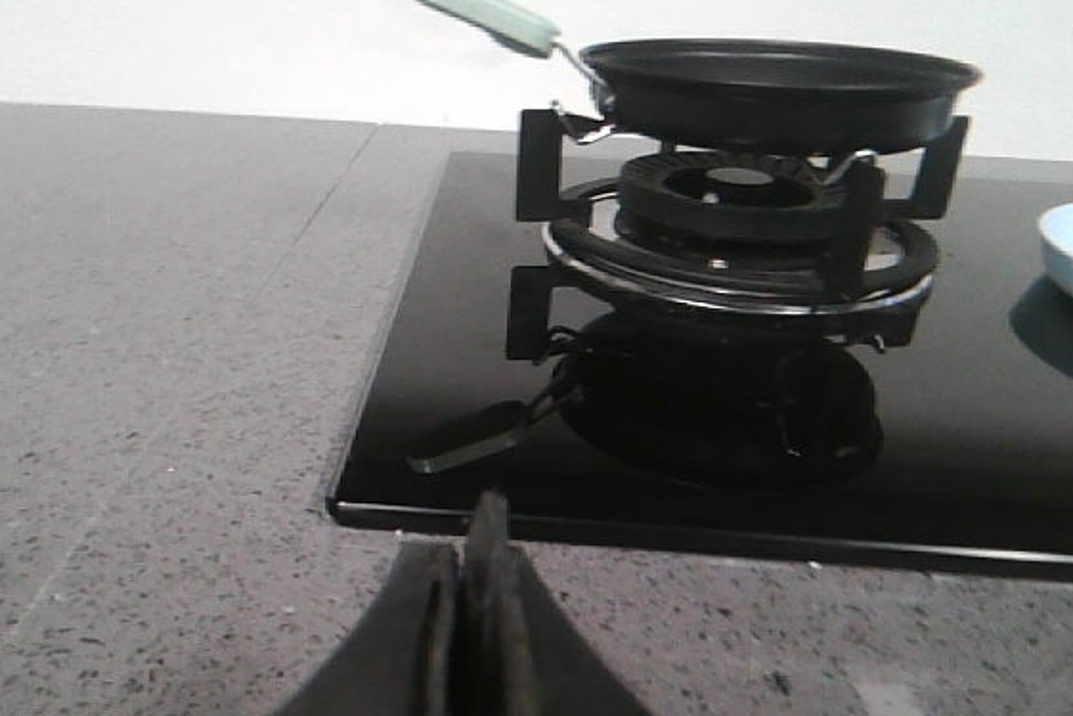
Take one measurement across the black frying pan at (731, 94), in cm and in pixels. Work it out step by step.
Real span ≈ 13.4 cm
Opposite edges: (595, 87), (950, 107)
Apparent span = sqrt((950 - 595)^2 + (107 - 87)^2) = 356 px
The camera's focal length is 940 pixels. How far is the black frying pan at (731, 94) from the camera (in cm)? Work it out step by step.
Distance = focal length * real span / apparent span = 940 * 13.4 / 356 = 35.4 cm
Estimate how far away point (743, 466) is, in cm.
27.6
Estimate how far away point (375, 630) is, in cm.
9.8
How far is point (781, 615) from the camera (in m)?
0.22
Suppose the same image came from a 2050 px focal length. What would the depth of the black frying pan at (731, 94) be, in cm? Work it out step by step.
Distance = focal length * real span / apparent span = 2050 * 13.4 / 356 = 77.2 cm
